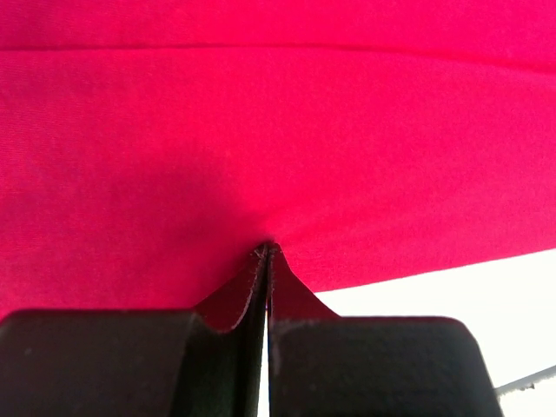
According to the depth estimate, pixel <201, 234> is 13.8 cm from the camera.
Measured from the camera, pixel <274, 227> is 14.4 cm away.
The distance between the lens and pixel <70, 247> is 13.0 cm.
